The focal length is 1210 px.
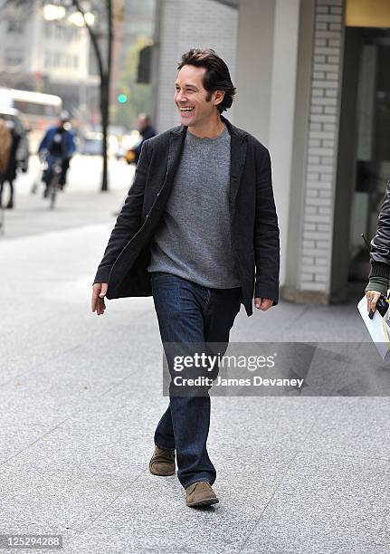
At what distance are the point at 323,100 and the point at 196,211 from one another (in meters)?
6.56

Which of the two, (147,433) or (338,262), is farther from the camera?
(338,262)

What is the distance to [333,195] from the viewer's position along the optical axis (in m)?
11.4

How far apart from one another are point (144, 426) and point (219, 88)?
2140mm

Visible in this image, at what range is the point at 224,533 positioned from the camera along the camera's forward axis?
182 inches

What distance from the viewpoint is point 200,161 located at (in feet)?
16.4

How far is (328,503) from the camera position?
5.09m

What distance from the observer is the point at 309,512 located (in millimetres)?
4949

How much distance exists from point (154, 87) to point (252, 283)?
948 inches

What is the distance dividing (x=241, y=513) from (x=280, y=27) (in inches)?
285

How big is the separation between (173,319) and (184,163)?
25.5 inches

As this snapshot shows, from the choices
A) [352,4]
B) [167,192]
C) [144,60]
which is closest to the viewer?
[167,192]

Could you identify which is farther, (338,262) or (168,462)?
(338,262)

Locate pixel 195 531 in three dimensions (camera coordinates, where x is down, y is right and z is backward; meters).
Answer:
(0.97, 0.00, -4.62)

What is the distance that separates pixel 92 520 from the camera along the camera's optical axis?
15.4 ft

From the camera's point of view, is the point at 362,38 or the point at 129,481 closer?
the point at 129,481

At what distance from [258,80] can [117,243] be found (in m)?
7.11

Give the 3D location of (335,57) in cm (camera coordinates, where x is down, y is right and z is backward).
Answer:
(-203, 130, -1121)

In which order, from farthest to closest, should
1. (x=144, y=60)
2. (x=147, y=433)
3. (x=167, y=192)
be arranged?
(x=144, y=60) > (x=147, y=433) > (x=167, y=192)

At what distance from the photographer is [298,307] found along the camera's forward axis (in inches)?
444

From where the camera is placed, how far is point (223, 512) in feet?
16.1

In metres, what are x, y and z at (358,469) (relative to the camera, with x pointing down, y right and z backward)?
(0.90, 0.77, -5.67)

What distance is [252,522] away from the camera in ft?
15.7
